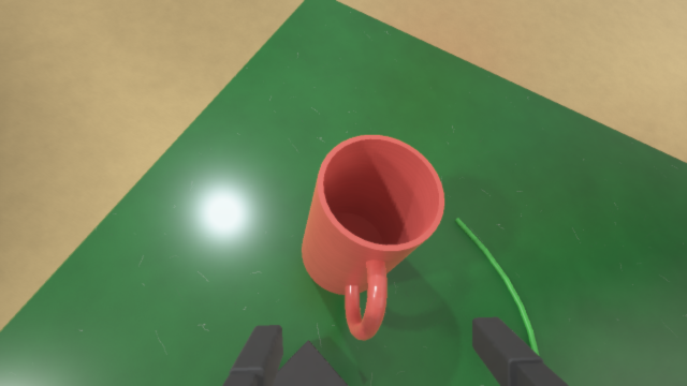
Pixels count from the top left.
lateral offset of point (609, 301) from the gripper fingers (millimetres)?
right by 221

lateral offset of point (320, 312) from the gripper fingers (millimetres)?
left by 30

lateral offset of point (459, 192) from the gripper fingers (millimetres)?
right by 98

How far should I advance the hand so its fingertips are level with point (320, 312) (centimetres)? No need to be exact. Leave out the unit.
13

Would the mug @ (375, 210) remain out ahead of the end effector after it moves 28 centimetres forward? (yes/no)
no

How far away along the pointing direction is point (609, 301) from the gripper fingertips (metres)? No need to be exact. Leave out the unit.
0.17

